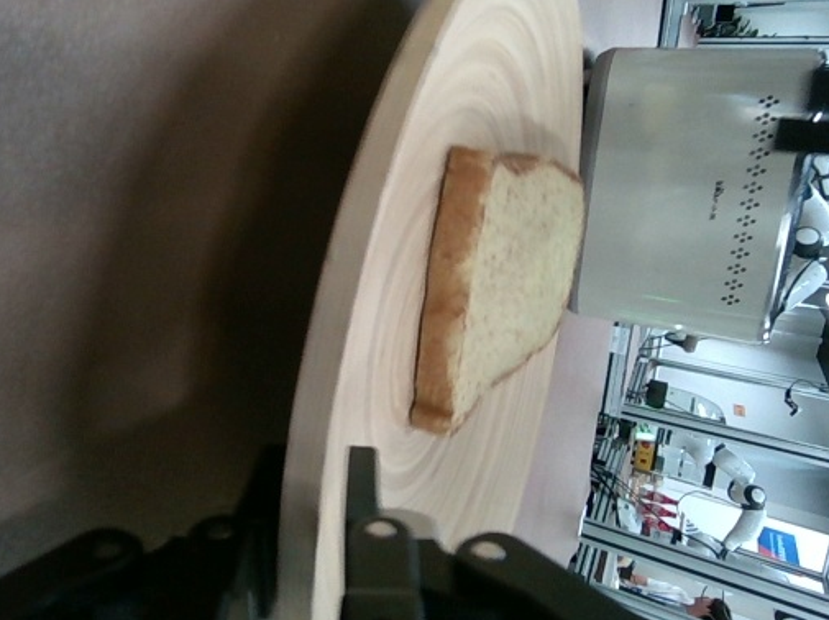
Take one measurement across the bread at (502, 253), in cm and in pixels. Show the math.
Actual span: about 9.6 cm
Edge pixels: (472, 410), (522, 154)
Span in pixels = sqrt((522 - 472)^2 + (410 - 154)^2) = 261 px
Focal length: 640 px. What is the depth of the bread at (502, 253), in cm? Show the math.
Depth = focal length * actual span / span in pixels = 640 * 9.6 / 261 = 23.5 cm
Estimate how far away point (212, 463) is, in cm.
17.7
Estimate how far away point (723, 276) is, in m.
0.47
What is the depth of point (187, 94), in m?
0.15
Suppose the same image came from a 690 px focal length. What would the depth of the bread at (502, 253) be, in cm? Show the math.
Depth = focal length * actual span / span in pixels = 690 * 9.6 / 261 = 25.4 cm
